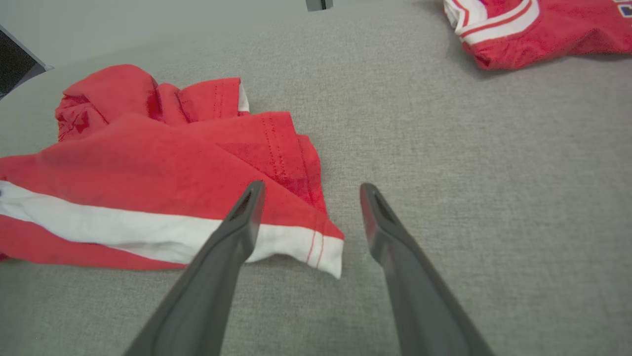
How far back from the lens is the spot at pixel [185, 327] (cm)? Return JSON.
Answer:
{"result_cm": 5.4}
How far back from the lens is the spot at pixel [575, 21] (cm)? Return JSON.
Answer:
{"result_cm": 17.7}
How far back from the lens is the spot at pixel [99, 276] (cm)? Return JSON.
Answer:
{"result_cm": 16.3}
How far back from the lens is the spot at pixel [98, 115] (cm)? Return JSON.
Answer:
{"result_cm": 18.6}
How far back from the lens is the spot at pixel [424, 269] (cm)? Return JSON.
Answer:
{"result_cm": 6.8}
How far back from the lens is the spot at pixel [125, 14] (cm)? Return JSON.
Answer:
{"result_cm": 63.9}
